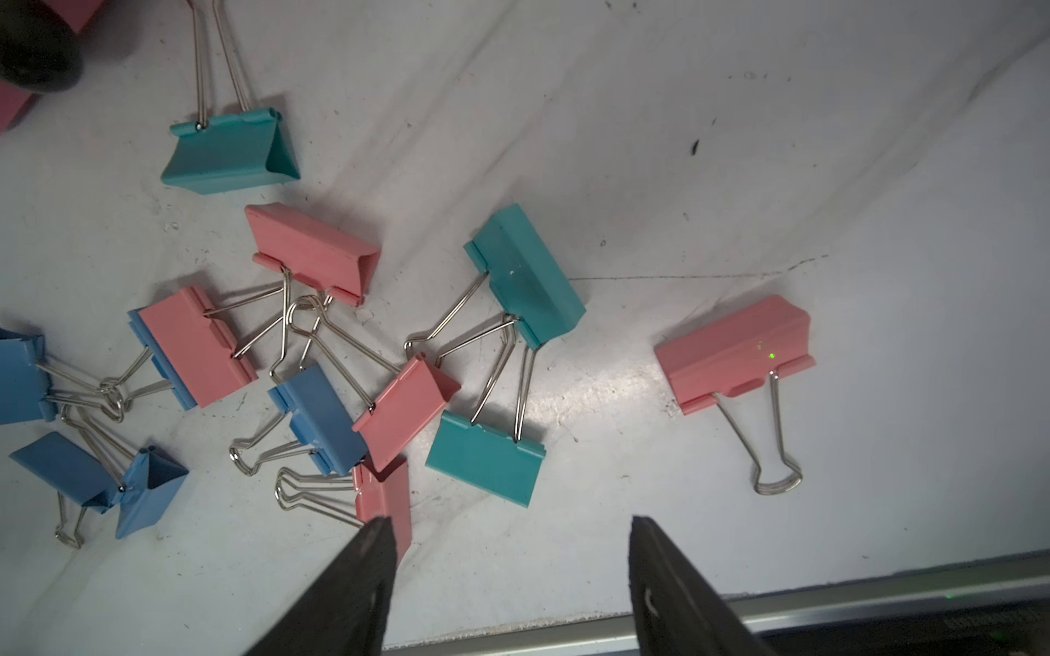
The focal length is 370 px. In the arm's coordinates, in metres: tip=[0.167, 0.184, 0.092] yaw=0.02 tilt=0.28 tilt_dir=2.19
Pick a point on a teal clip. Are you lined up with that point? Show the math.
Teal clip: at (483, 457)
Spot straight below the gripper: (541, 408)
Gap right in the picture ≈ -0.024 m
Gap up in the picture ≈ -0.019 m
Picture right, in the arm's axes = (cos(yaw), sin(yaw)) = (cos(0.02), sin(0.02)) = (1.000, 0.020)
Picture up, in the arm's axes = (-sin(yaw), cos(yaw)) = (-0.020, 1.000)
Move = gap right × picture right + gap up × picture up = -0.024 × (1.000, 0.020) + (-0.019) × (-0.020, 1.000) = (-0.024, -0.019) m
Goal = tip + move = (0.167, 0.184) + (-0.024, -0.019) = (0.143, 0.165) m
Distance to move = √((-0.024)² + (-0.019)²) = 0.031 m
Lined up (within 0.02 m)? 0.031 ≥ 0.02, so no
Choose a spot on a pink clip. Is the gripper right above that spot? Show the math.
Pink clip: at (731, 352)
Spot straight below the gripper: (541, 408)
Gap right in the picture ≈ 0.072 m
Gap up in the picture ≈ 0.033 m
Picture right, in the arm's axes = (cos(yaw), sin(yaw)) = (cos(0.02), sin(0.02)) = (1.000, 0.020)
Picture up, in the arm's axes = (-sin(yaw), cos(yaw)) = (-0.020, 1.000)
Move = gap right × picture right + gap up × picture up = 0.072 × (1.000, 0.020) + 0.033 × (-0.020, 1.000) = (0.071, 0.034) m
Goal = tip + move = (0.167, 0.184) + (0.071, 0.034) = (0.238, 0.218) m
Distance to move = √(0.071² + 0.034²) = 0.079 m
Lined up (within 0.02 m)? 0.079 ≥ 0.02, so no
